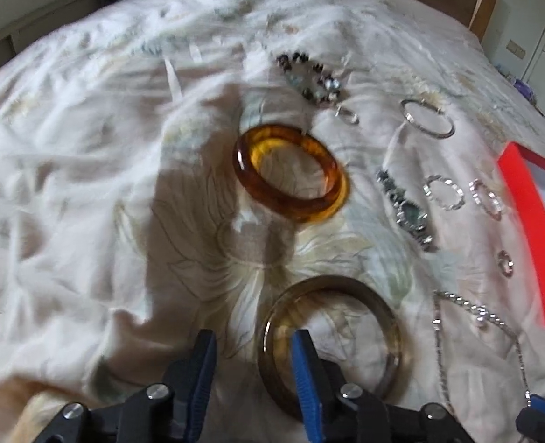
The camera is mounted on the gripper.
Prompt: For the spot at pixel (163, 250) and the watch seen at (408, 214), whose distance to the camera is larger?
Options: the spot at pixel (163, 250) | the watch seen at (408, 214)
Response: the watch seen at (408, 214)

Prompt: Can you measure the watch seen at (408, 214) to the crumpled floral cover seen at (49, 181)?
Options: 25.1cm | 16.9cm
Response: 25.1cm

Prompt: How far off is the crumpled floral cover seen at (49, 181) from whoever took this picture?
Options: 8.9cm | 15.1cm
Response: 15.1cm

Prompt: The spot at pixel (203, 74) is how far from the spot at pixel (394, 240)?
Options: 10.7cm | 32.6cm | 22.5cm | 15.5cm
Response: 22.5cm

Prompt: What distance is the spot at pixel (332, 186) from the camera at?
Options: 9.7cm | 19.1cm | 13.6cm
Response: 19.1cm

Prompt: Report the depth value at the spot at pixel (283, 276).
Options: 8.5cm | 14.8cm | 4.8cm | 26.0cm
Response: 14.8cm

